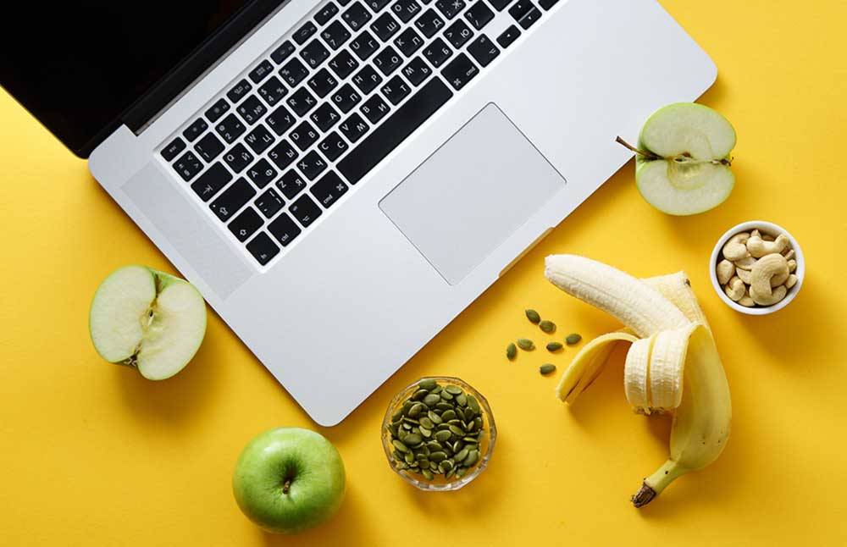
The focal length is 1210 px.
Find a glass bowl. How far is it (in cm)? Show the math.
Pixel: (440, 477)
Endpoints: (382, 444), (496, 433)
Apparent size = sqrt((496 - 382)^2 + (444 - 433)^2) = 115 px
Actual size ≈ 8.1 cm
Distance from the camera = focal length * actual size / apparent size = 1210 * 8.1 / 115 = 85.2 cm
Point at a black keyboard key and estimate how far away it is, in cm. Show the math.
Pixel: (394, 130)
Endpoints: (344, 175), (445, 85)
Apparent size = sqrt((445 - 344)^2 + (175 - 85)^2) = 135 px
Actual size ≈ 9.3 cm
Distance from the camera = focal length * actual size / apparent size = 1210 * 9.3 / 135 = 83.4 cm
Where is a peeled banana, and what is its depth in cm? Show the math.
Pixel: (653, 360)
Endpoints: (582, 256), (712, 460)
Apparent size = sqrt((712 - 582)^2 + (460 - 256)^2) = 242 px
Actual size ≈ 16.6 cm
Distance from the camera = focal length * actual size / apparent size = 1210 * 16.6 / 242 = 83.0 cm
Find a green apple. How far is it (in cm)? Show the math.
Pixel: (147, 321)
Endpoints: (94, 298), (200, 343)
Apparent size = sqrt((200 - 94)^2 + (343 - 298)^2) = 115 px
Actual size ≈ 8.0 cm
Distance from the camera = focal length * actual size / apparent size = 1210 * 8.0 / 115 = 84.2 cm
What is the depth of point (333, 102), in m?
0.826
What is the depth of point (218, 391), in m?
0.873
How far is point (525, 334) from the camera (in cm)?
87.8
